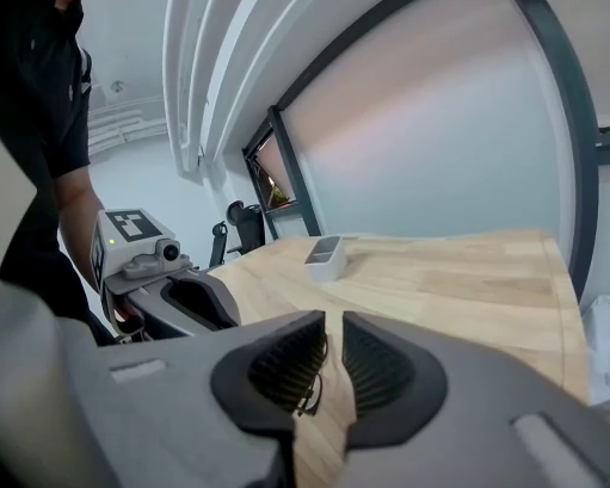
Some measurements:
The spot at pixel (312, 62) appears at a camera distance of 82cm.
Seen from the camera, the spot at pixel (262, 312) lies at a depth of 47cm.
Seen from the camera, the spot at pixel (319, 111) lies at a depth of 104cm.
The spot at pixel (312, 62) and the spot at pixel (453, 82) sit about 88cm from each other.
